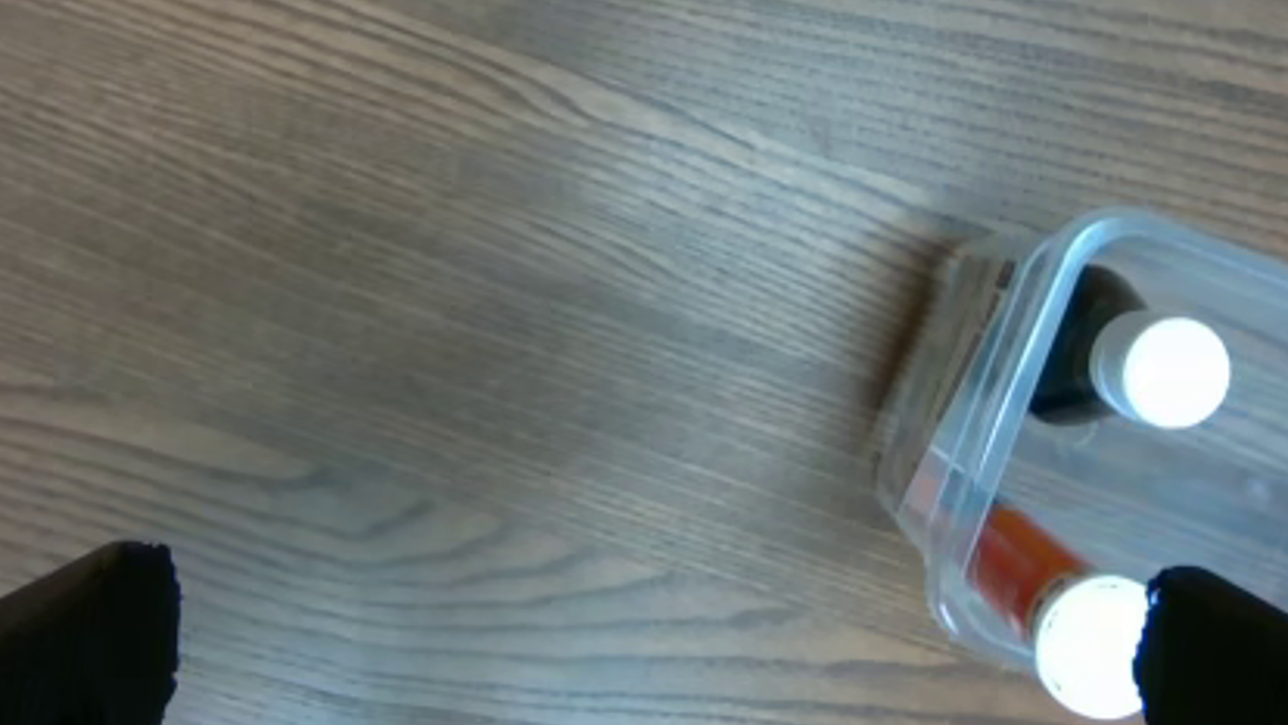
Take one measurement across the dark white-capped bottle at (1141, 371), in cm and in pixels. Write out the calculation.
True size ≈ 4.7 cm
Opposite edges: (1058, 337), (1222, 404)
Size in pixels = sqrt((1222 - 1058)^2 + (404 - 337)^2) = 177 px
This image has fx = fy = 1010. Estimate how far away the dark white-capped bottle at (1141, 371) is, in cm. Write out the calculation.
Depth = focal length * true size / size in pixels = 1010 * 4.7 / 177 = 26.8 cm
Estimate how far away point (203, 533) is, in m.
0.359
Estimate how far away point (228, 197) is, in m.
0.353
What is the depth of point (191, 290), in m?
0.354
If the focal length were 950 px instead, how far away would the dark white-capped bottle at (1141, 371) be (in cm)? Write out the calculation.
Depth = focal length * true size / size in pixels = 950 * 4.7 / 177 = 25.2 cm
